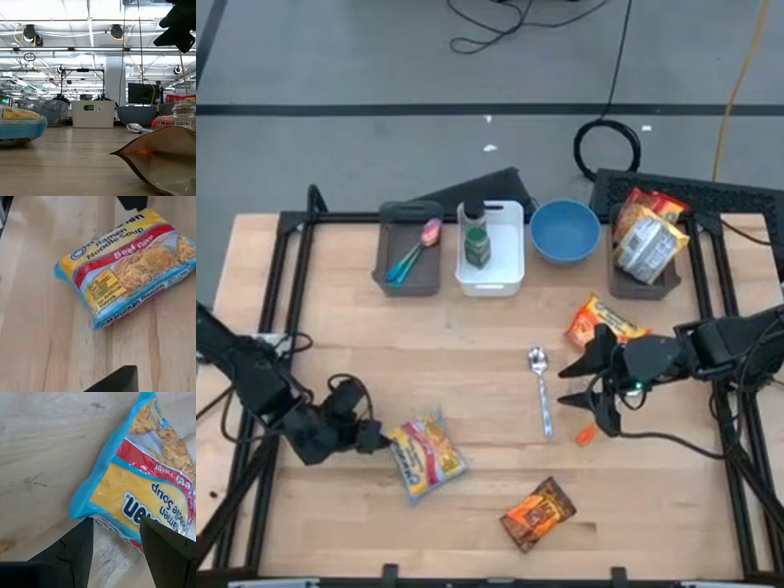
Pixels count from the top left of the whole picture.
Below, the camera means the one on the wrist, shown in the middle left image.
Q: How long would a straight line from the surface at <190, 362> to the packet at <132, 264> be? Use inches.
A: 4.5
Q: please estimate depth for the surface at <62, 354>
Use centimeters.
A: 37.2
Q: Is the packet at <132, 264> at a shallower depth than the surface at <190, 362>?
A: Nope.
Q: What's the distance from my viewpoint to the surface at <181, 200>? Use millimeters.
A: 452
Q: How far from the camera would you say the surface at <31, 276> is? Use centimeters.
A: 47.9
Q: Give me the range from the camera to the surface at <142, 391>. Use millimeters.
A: 305
